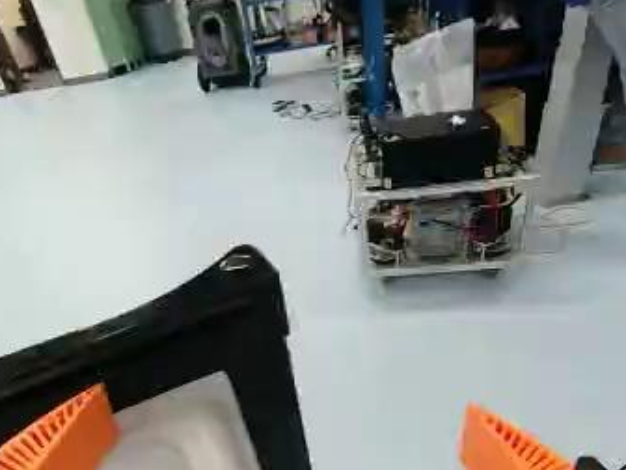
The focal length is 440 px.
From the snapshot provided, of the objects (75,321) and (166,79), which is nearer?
(75,321)

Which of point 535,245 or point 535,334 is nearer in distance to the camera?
point 535,334

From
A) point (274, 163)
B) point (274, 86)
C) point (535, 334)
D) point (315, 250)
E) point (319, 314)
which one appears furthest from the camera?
point (274, 86)

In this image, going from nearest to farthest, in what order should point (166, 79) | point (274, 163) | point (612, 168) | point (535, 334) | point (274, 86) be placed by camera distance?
point (535, 334)
point (612, 168)
point (274, 163)
point (274, 86)
point (166, 79)

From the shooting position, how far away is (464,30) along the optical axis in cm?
146.1

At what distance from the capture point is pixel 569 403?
1.038m

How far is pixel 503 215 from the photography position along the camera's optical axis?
4.681 feet

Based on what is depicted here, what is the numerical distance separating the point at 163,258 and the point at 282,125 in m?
1.819

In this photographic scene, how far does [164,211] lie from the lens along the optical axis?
2396 millimetres

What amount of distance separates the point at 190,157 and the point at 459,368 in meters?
2.475

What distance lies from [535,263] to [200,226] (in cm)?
145.5

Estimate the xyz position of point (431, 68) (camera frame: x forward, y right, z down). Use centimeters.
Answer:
(149.9, 36.2, -49.9)

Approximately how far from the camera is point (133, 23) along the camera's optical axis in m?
7.079

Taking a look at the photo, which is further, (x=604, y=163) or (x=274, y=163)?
(x=274, y=163)

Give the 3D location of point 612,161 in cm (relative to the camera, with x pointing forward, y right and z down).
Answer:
(213.4, 133.7, -31.3)

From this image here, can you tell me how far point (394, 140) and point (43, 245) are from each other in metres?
1.894

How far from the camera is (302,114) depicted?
144.83 inches

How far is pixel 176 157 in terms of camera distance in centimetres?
318.5

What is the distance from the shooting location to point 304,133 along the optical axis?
325.5cm

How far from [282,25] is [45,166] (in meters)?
2.717

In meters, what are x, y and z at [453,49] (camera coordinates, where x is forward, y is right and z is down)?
(1.473, 0.420, -0.542)

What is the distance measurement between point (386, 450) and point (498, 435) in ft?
3.098

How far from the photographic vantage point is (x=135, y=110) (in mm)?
4650
